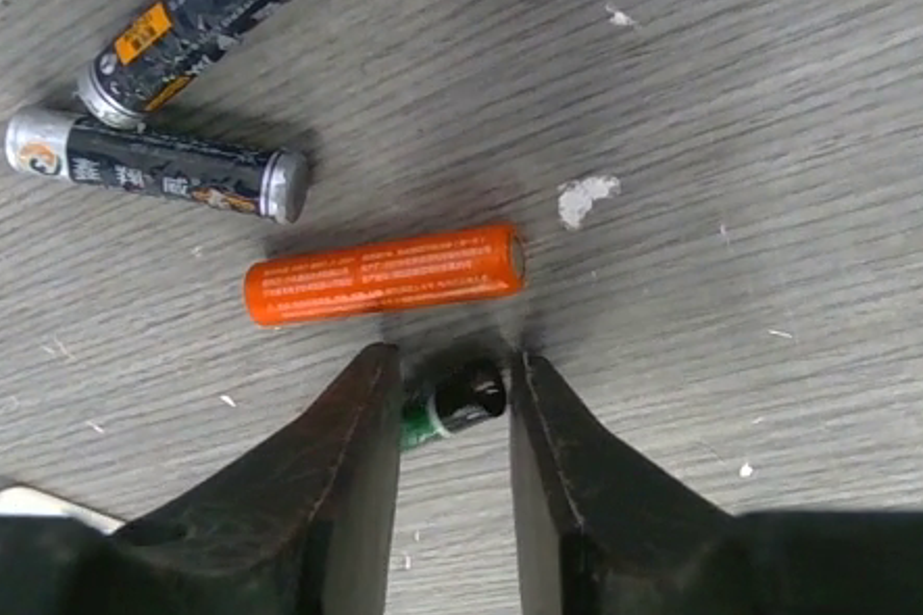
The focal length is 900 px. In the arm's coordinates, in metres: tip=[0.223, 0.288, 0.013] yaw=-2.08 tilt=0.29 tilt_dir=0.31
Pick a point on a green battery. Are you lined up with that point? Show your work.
Green battery: pixel (463, 397)
Spot straight below the gripper: (454, 373)
Error right in the image ≈ 0.002 m
Error up in the image ≈ -0.003 m
Image right, in the arm's axes = (cos(yaw), sin(yaw)) = (cos(-2.08), sin(-2.08)) = (-0.487, -0.873)
Image up, in the arm's axes = (-sin(yaw), cos(yaw)) = (0.873, -0.487)
Move = error right * image right + error up * image up = 0.002 * (-0.487, -0.873) + (-0.003) * (0.873, -0.487) = (-0.004, 0.000) m
Target = tip + move = (0.223, 0.288) + (-0.004, 0.000) = (0.219, 0.288) m
Distance to move = sqrt((-0.004)^2 + 0.000^2) = 0.004 m
Lined up (within 0.02 m)? 0.004 < 0.02, so yes
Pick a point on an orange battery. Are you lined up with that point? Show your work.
Orange battery: pixel (438, 269)
Spot straight below the gripper: (454, 373)
Error right in the image ≈ 0.000 m
Error up in the image ≈ 0.027 m
Image right, in the arm's axes = (cos(yaw), sin(yaw)) = (cos(-2.08), sin(-2.08)) = (-0.487, -0.873)
Image up, in the arm's axes = (-sin(yaw), cos(yaw)) = (0.873, -0.487)
Move = error right * image right + error up * image up = 0.000 * (-0.487, -0.873) + 0.027 * (0.873, -0.487) = (0.024, -0.013) m
Target = tip + move = (0.223, 0.288) + (0.024, -0.013) = (0.247, 0.275) m
Distance to move = sqrt(0.024^2 + (-0.013)^2) = 0.027 m
Lined up (within 0.02 m)? 0.027 >= 0.02, so no
